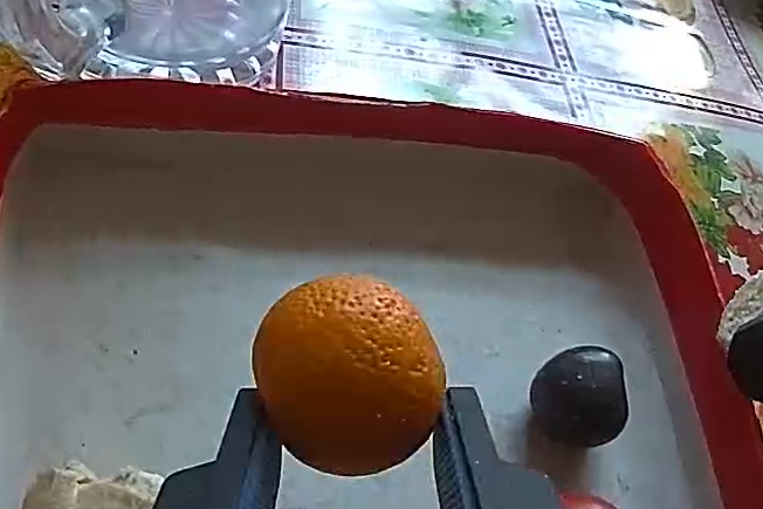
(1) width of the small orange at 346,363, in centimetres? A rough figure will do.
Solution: 3 centimetres
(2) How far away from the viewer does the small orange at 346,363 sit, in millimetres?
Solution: 106 millimetres
